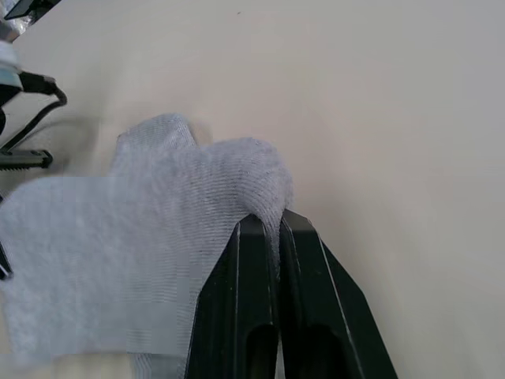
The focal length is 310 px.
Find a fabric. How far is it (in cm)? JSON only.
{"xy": [113, 254], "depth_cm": 15.1}
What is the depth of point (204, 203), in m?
0.114
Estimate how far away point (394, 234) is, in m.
0.124
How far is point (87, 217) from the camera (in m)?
0.165
